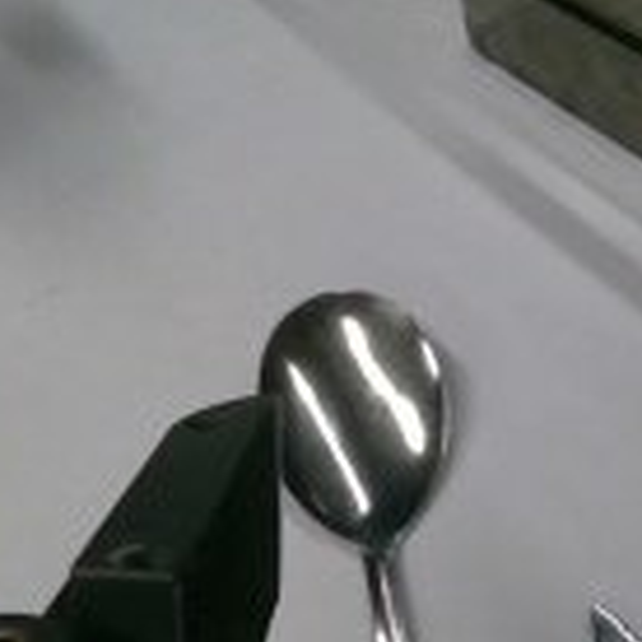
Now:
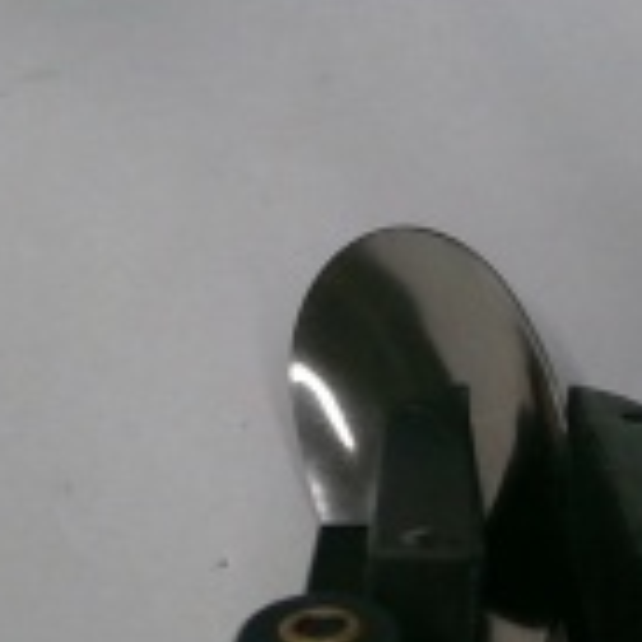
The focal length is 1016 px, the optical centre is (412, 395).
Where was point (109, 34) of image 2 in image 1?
[93, 258]
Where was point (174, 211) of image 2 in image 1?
[142, 341]
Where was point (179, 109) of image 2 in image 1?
[139, 288]
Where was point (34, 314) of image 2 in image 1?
[68, 412]
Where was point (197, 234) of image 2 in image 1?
[157, 350]
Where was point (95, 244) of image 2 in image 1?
[98, 368]
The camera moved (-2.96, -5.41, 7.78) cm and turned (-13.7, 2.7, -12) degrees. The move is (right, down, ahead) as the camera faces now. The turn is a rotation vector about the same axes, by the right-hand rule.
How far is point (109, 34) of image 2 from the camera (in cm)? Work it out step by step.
Match in image 1: (93, 258)
Lens distortion: small
Corrected for the turn = (93, 258) rotated by (13.7, -2.7, 12) degrees = (80, -82)
Parallax in y = -82 - 34 = -116 px
Pixels from centre = -82 - 395 = -477 px
Depth = (focal length · move down - pixels from centre · move ahead) / parallax = (1016 · (-5.41) - (-477) · 7.78) / (-116) = (-5496.56 - (-3711.06)) / (-116) = -1785.5 / (-116) = 15.4 cm
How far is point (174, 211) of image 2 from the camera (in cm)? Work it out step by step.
Match in image 1: (142, 341)
Lens distortion: small
Corrected for the turn = (142, 341) rotated by (13.7, -2.7, 12) degrees = (120, 23)
Parallax in y = 23 - 211 = -188 px
Pixels from centre = 23 - 395 = -372 px
Depth = (focal length · move down - pixels from centre · move ahead) / parallax = (1016 · (-5.41) - (-372) · 7.78) / (-188) = (-5496.56 - (-2894.16)) / (-188) = -2602.4 / (-188) = 13.8 cm
